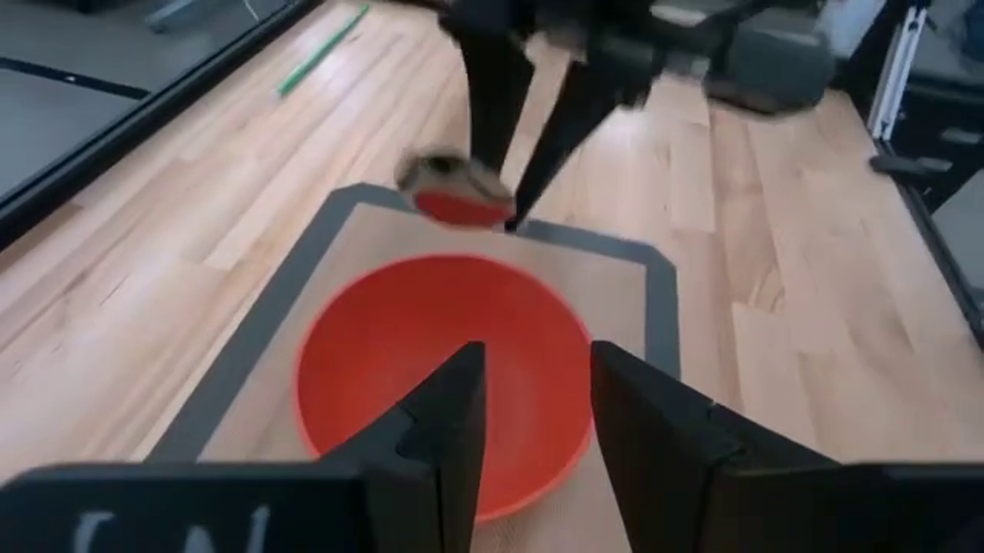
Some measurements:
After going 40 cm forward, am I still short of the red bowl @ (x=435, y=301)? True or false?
false
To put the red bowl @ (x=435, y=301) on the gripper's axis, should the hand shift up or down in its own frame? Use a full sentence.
In the gripper's own frame, pointing straight at the red bowl @ (x=435, y=301) requires the gripper to move down.
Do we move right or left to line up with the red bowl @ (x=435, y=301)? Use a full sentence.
The red bowl @ (x=435, y=301) lies to the gripper's left.
